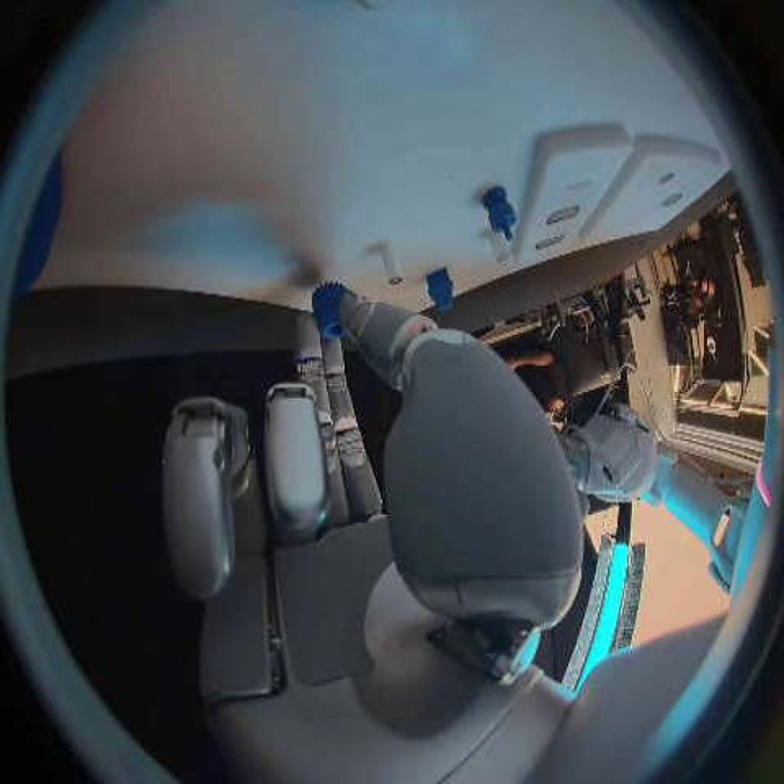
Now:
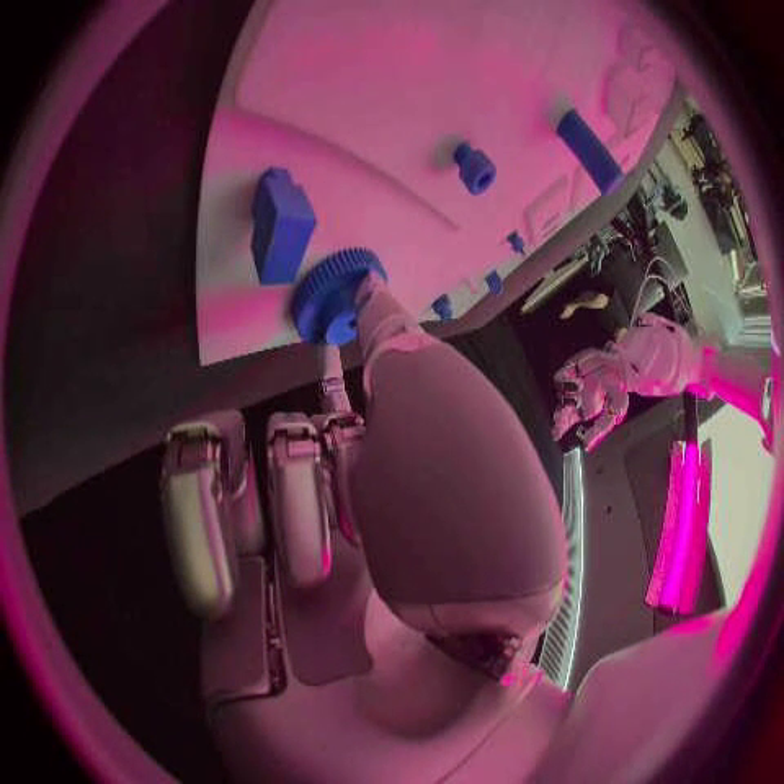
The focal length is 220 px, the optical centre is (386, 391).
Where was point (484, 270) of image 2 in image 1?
[426, 252]
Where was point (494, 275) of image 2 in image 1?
[441, 275]
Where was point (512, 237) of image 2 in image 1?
[494, 196]
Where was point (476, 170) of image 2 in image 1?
moved
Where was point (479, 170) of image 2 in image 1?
moved
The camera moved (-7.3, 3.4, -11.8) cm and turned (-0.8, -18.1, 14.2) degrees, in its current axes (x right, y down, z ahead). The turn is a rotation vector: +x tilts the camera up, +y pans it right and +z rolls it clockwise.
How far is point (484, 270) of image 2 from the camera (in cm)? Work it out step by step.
Same point in image 1: (426, 252)
Lens distortion: too large to triangulate
Depth ≈ 23.9 cm
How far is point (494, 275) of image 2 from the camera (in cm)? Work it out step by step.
Same point in image 1: (441, 275)
Lens distortion: too large to triangulate
Depth ≈ 25.9 cm
